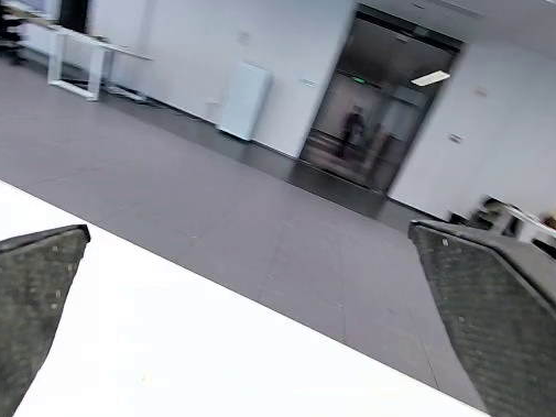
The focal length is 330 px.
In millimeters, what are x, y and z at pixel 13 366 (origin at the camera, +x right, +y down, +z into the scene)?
(-55, 33, 67)

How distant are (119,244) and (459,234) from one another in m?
0.451

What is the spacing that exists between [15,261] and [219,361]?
12.12 inches

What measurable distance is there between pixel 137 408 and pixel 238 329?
0.144 meters

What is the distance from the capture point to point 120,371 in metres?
0.287

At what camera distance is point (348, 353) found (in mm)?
425

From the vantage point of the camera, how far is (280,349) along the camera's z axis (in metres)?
0.388

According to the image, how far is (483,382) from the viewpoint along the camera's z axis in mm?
69

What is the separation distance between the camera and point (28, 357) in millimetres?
72

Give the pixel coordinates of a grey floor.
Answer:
(199, 189)

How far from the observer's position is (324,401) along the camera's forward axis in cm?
34.7

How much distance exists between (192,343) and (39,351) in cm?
29.4

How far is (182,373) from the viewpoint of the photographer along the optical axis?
1.017 ft

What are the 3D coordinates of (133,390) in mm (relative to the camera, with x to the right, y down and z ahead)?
(-124, 156, 278)

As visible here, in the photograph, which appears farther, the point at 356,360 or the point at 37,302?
the point at 356,360

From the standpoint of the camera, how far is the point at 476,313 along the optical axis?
0.071 meters

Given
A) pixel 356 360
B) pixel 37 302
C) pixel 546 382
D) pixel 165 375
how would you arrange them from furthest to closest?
pixel 356 360, pixel 165 375, pixel 37 302, pixel 546 382
